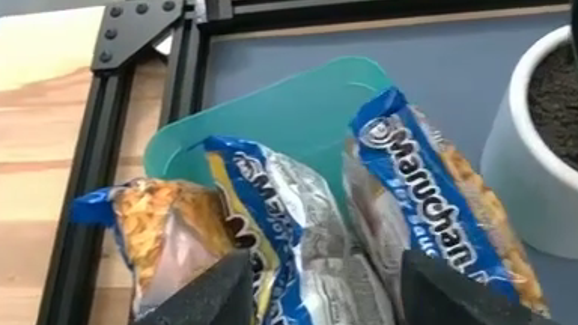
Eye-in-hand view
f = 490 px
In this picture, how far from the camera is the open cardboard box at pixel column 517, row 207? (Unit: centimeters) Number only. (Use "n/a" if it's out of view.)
n/a

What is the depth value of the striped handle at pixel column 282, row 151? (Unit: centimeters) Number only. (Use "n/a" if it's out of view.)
n/a

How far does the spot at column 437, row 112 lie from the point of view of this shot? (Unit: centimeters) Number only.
29.7

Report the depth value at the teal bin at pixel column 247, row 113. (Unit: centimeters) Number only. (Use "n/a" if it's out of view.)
25.2

